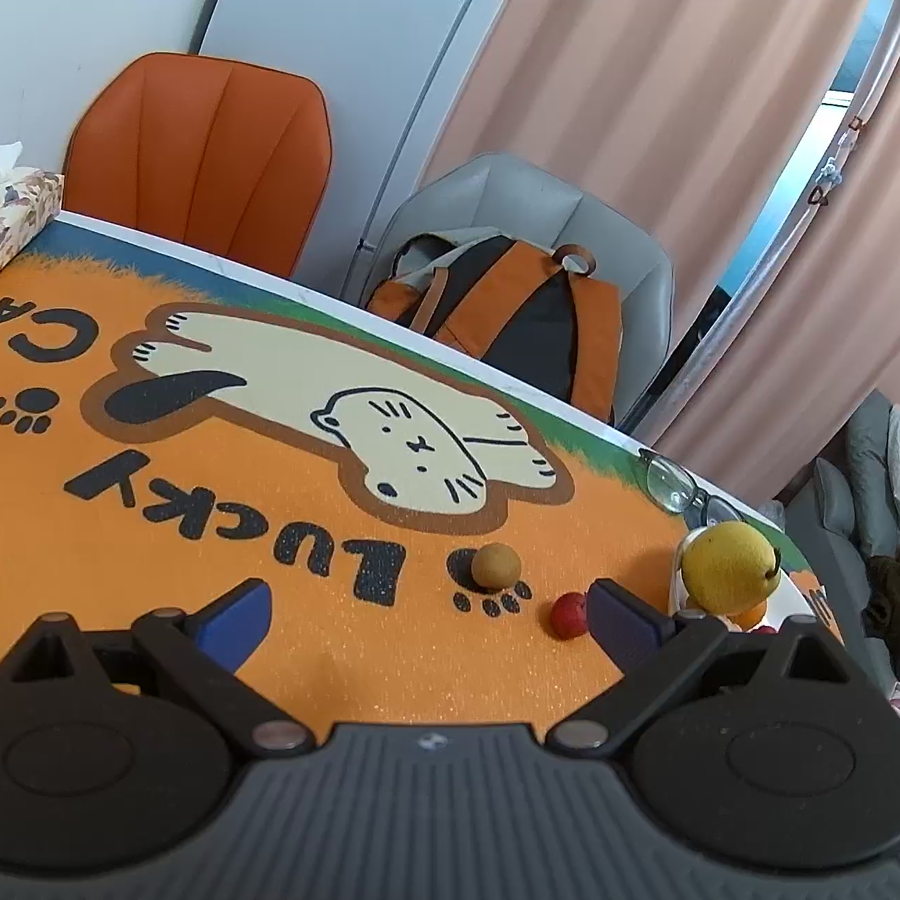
Does dragging the yellow pear rightward take it away from the middle of the image?
yes

Going by the picture, should the yellow pear be shifted right or left to make it less off-centre?
left

